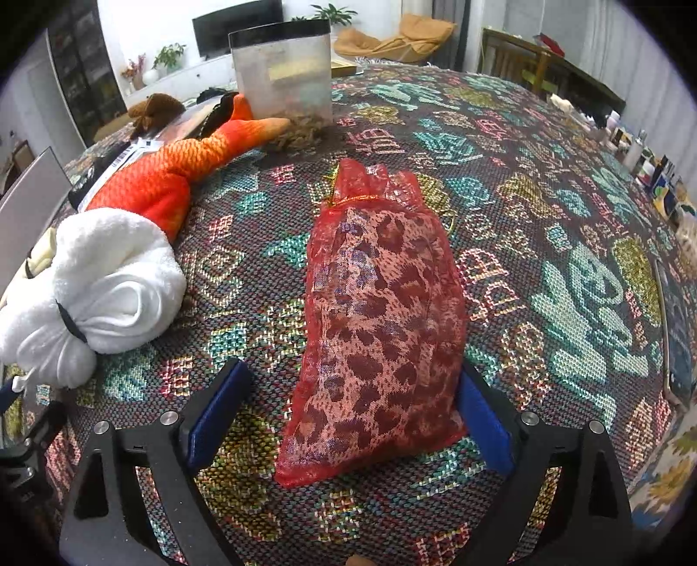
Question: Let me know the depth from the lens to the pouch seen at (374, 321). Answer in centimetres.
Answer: 7.9 cm

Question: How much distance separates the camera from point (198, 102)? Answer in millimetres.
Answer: 285 mm

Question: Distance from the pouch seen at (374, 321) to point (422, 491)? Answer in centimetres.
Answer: 7.4 cm

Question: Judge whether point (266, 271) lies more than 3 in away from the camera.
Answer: yes

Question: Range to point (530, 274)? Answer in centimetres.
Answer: 13.3 cm

